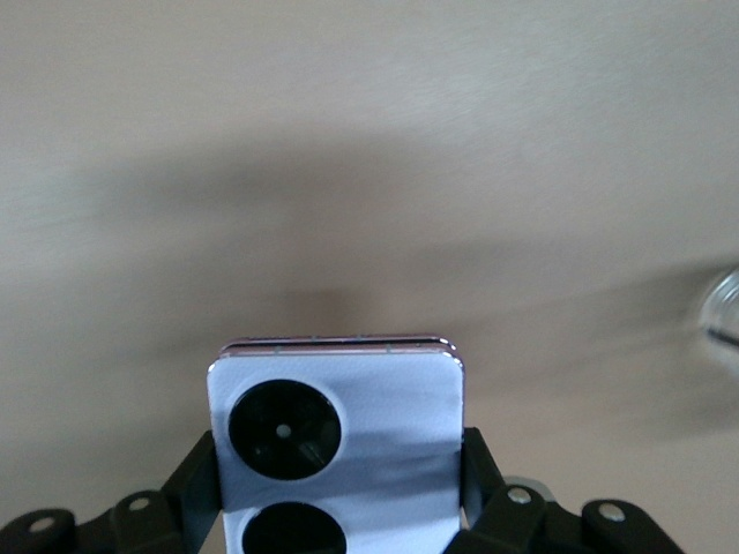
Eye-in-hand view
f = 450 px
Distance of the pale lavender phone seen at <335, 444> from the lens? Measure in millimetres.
Looks like 131 millimetres.
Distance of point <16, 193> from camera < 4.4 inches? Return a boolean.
false
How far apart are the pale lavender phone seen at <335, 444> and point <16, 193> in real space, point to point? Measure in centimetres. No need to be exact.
About 20 centimetres apart.
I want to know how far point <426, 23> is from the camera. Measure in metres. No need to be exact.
The camera is 0.19 metres from point <426, 23>.
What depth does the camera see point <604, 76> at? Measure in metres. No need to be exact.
Close to 0.20 metres.
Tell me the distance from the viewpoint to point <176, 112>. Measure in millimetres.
204 millimetres from the camera.
